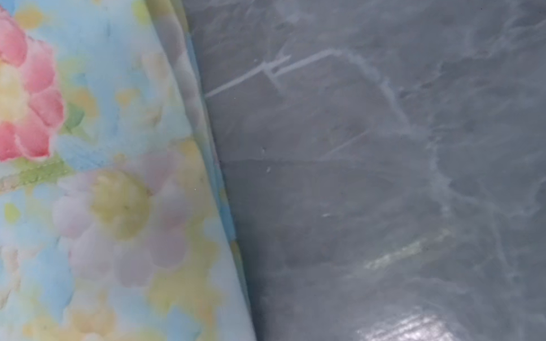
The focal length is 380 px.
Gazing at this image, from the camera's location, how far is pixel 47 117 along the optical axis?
4.52 inches

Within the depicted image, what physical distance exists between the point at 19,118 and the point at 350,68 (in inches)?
4.48

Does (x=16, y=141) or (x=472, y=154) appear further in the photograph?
(x=472, y=154)

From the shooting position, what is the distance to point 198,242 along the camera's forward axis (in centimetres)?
12.6

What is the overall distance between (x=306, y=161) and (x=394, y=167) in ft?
0.09

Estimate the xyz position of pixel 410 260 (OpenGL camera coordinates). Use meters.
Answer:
(0.040, -0.026, -0.140)

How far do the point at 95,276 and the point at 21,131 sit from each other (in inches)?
2.20

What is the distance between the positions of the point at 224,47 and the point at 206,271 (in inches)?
2.89

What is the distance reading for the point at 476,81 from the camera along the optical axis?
138 mm

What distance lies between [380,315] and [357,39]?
84mm

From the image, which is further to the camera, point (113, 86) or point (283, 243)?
point (283, 243)

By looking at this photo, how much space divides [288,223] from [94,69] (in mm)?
82

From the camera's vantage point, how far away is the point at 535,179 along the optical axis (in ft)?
0.46

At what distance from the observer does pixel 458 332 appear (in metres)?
0.14

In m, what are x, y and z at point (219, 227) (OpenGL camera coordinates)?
(-0.018, -0.017, -0.126)

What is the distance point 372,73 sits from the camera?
137mm

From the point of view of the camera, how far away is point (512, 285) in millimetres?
141

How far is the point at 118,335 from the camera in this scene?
12.9 cm

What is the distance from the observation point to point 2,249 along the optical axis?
0.12m

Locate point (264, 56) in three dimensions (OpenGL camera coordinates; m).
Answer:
(-0.004, 0.037, -0.136)

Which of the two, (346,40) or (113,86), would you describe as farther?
(346,40)
